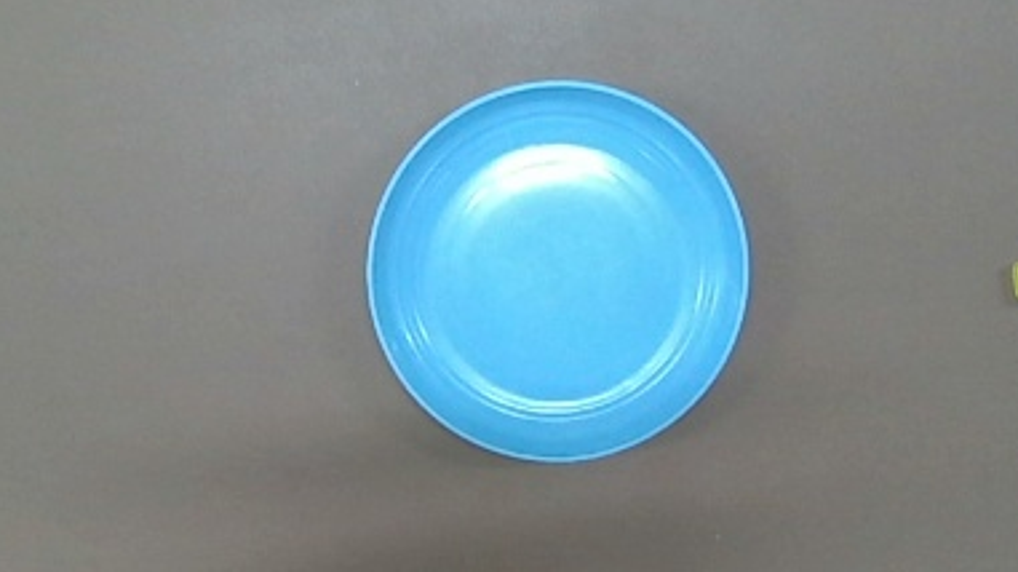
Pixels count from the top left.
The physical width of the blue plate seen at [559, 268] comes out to 19.8 cm.
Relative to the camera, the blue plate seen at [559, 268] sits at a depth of 55.4 cm.
